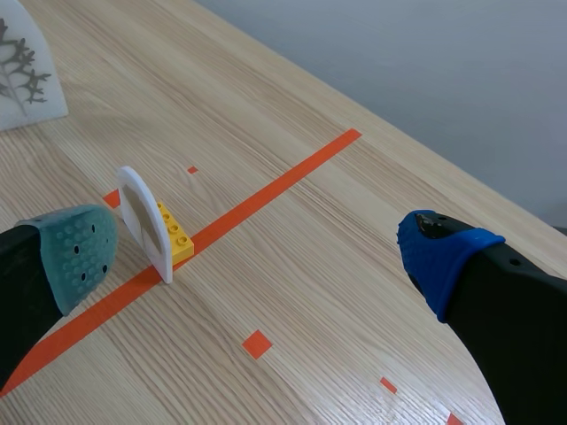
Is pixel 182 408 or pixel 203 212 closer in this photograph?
pixel 182 408

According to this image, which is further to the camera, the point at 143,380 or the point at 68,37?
the point at 68,37

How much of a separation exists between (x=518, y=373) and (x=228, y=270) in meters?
0.295

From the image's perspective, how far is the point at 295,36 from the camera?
0.877 m

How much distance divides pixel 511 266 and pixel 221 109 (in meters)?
0.472

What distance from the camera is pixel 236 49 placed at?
600mm

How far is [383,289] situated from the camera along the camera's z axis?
36.2cm

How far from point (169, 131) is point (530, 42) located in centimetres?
91.3

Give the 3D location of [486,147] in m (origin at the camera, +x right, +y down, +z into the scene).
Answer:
(0.648, -0.208, 1.127)

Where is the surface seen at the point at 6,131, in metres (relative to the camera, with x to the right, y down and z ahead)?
(-0.330, -0.093, 0.400)

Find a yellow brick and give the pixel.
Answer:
(174, 232)

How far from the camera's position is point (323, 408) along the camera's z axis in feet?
0.929

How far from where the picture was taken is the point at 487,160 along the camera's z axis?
3.851 ft

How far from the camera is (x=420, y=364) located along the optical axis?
0.320 m

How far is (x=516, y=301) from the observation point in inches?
2.73

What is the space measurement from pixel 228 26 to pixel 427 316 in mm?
600

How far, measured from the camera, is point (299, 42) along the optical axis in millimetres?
889

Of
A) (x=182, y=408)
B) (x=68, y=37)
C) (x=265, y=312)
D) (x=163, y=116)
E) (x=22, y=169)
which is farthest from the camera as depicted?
(x=68, y=37)
